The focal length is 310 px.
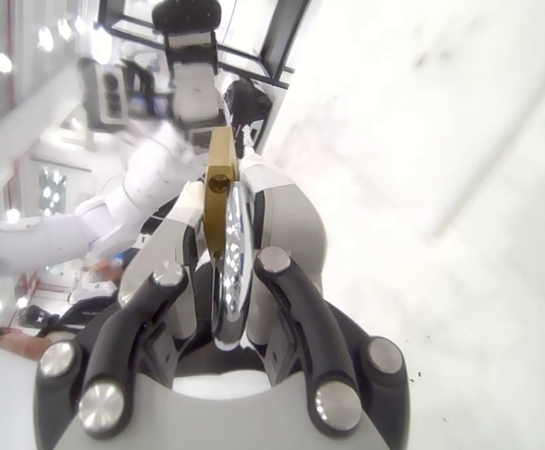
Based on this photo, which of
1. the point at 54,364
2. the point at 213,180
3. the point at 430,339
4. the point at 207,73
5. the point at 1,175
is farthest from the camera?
the point at 1,175

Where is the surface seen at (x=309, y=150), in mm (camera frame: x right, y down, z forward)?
(50, -103, 438)

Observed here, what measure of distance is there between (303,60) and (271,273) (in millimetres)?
512

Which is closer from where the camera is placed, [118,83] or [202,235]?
[202,235]

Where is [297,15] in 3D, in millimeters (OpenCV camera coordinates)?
(117, -933, 1324)

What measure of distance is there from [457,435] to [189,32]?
350 millimetres

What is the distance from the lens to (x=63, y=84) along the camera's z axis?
15.776 ft

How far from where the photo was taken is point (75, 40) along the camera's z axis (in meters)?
4.849

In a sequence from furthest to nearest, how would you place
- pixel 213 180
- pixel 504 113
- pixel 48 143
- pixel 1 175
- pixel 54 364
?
pixel 48 143, pixel 1 175, pixel 504 113, pixel 213 180, pixel 54 364

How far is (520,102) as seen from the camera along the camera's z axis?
0.639 feet

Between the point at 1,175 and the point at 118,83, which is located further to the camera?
the point at 1,175

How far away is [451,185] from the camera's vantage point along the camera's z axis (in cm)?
23.3

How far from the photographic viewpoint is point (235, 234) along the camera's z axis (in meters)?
0.098

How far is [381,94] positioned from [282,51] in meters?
1.285

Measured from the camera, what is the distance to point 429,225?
0.247 metres

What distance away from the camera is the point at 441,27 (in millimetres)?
253

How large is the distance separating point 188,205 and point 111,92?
0.854 ft

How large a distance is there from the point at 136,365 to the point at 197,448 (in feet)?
0.066

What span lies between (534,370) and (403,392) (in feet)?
0.504

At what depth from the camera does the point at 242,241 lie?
0.098 m

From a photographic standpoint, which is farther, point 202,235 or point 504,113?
point 504,113

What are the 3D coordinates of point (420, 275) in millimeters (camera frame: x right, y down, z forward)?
(108, 37, 248)

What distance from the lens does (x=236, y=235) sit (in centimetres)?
9.8
